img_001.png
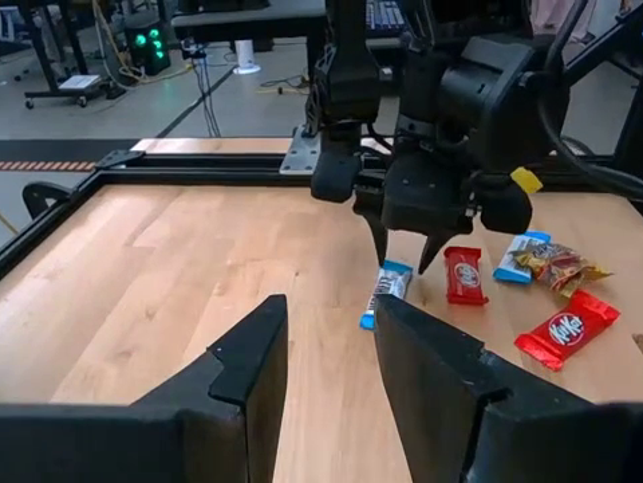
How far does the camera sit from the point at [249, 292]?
438 mm
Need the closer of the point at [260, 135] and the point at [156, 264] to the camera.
The point at [156, 264]
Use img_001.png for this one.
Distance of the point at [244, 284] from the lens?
450 mm
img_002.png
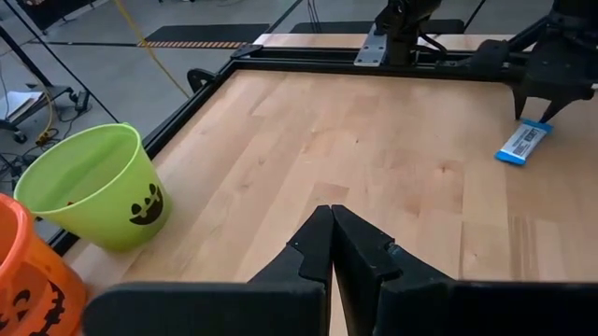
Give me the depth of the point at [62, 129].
2417 mm
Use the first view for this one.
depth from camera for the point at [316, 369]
357 mm
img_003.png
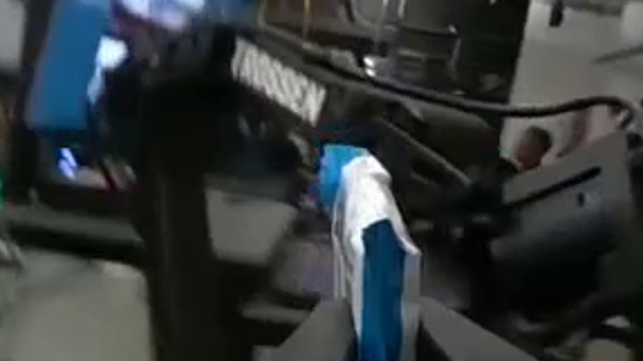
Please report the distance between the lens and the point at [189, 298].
484 mm
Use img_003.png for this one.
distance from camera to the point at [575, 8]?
5054 mm
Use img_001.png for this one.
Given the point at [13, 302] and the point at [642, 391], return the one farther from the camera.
The point at [13, 302]
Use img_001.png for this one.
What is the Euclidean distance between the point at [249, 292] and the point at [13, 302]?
255 mm
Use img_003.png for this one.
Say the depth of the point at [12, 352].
3110 mm
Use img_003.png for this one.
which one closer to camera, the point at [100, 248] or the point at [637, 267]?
The point at [637, 267]
